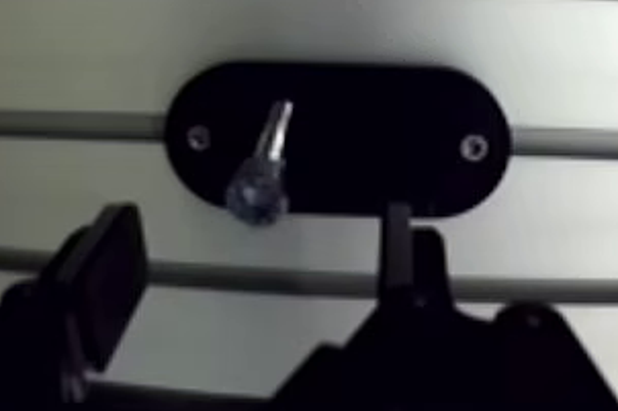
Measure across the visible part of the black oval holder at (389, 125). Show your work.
Real span ≈ 10.3 cm
Edges: (164, 135), (510, 144)
Span in pixels = √((510 - 164)² + (144 - 135)²) = 346 px
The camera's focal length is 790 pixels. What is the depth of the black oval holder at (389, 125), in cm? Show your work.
Depth = focal length · real span / span in pixels = 790 · 10.3 / 346 = 23.5 cm
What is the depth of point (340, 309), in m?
0.26
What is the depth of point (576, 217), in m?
0.25
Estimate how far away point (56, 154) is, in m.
0.24
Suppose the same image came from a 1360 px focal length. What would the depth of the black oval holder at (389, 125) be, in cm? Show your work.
Depth = focal length · real span / span in pixels = 1360 · 10.3 / 346 = 40.5 cm
